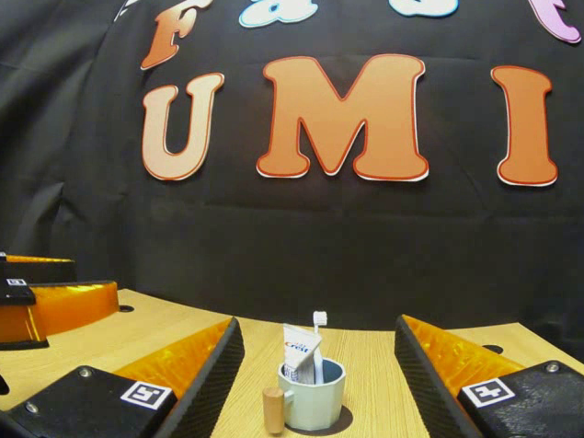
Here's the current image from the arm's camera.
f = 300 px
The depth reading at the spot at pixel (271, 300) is 68.1 centimeters.
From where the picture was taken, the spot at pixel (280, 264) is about 66.0 centimeters away.
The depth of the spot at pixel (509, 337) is 47.7 centimeters.
